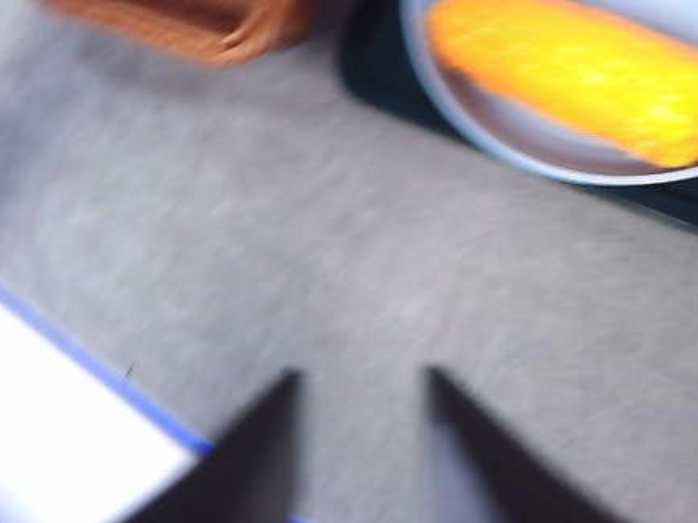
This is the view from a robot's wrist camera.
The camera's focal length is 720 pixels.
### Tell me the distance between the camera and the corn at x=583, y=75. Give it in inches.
10.4 inches.

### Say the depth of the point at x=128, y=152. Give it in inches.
17.2 inches.

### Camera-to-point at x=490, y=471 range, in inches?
3.5 inches.

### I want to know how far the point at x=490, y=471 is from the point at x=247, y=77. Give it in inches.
13.6 inches.

